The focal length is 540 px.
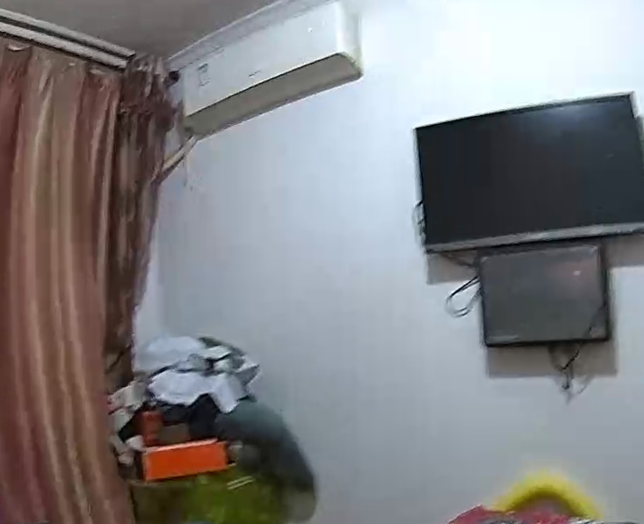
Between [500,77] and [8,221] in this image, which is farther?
[8,221]

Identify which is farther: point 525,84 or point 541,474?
point 525,84

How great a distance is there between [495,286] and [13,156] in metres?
1.89

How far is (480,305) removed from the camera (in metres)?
1.66

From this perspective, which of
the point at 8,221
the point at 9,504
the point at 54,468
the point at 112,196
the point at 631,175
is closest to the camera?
the point at 631,175

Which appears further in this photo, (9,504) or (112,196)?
(112,196)

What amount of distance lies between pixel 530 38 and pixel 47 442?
2.21 m

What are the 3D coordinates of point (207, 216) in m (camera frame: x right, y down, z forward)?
(-0.502, -0.211, 2.364)

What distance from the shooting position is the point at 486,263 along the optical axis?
159.7 cm

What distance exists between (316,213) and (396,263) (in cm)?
38.9

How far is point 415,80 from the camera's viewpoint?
188.8 centimetres

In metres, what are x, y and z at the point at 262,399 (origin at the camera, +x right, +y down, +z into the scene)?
(-0.242, 0.534, 2.091)

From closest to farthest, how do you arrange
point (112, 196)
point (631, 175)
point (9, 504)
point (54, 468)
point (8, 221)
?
point (631, 175), point (9, 504), point (54, 468), point (8, 221), point (112, 196)

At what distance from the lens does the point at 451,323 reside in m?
1.71

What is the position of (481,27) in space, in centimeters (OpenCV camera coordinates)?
(52.5, -87.0, 177.5)

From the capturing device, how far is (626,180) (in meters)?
1.39

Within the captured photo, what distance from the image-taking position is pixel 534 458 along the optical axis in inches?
59.23

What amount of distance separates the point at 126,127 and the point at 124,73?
317 mm

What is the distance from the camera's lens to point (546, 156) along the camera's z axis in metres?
1.53

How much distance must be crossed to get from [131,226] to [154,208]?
17.8 cm

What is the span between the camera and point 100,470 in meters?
1.79

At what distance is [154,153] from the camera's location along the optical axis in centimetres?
248.3

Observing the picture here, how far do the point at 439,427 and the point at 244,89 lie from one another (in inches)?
60.20
